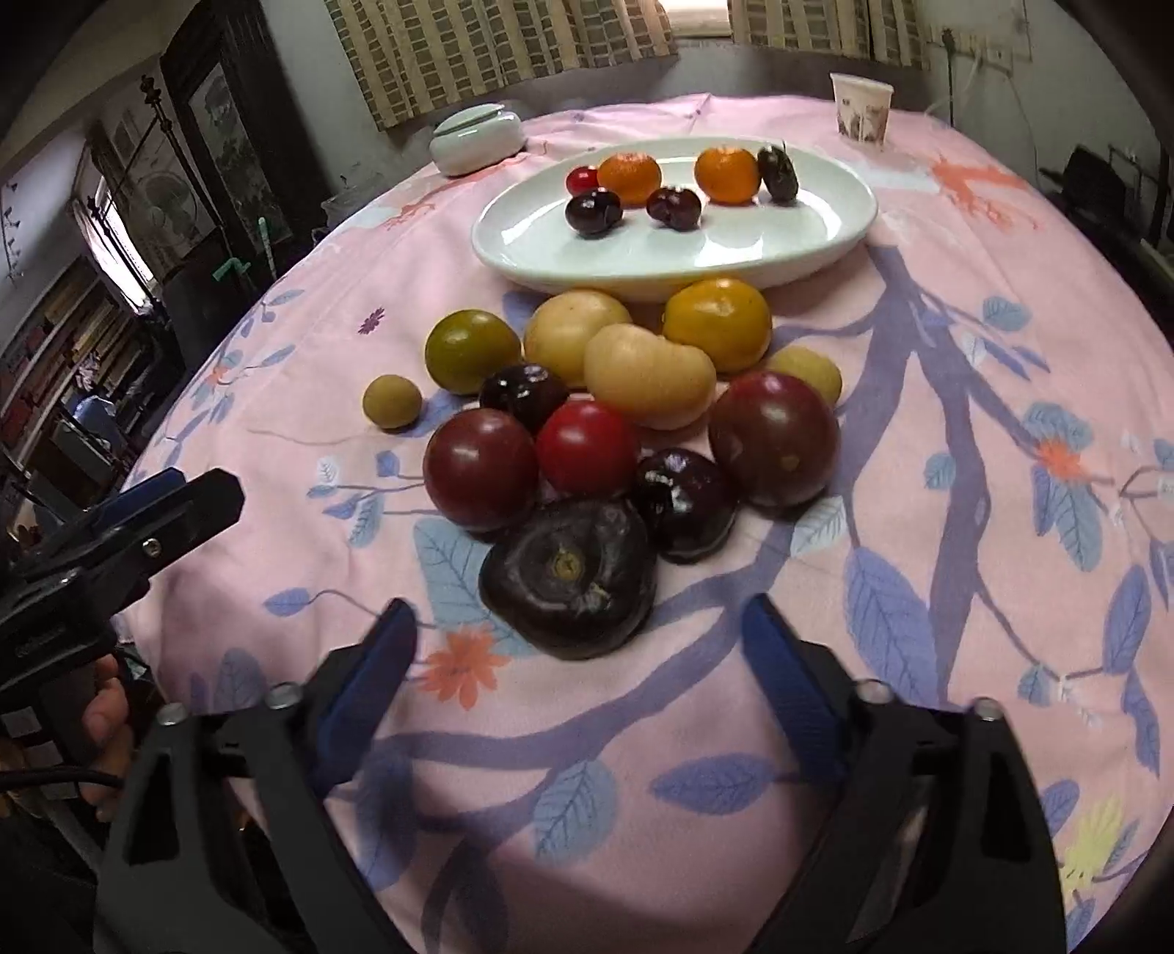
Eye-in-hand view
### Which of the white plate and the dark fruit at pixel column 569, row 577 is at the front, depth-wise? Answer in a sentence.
When the white plate and the dark fruit at pixel column 569, row 577 are compared by distance to the camera, the closer is the dark fruit.

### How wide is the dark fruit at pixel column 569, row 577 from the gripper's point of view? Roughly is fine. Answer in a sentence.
The physical width of the dark fruit at pixel column 569, row 577 comes out to 5cm.

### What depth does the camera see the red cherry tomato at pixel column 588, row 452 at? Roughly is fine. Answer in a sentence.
In this image, the depth of the red cherry tomato at pixel column 588, row 452 is roughly 14cm.

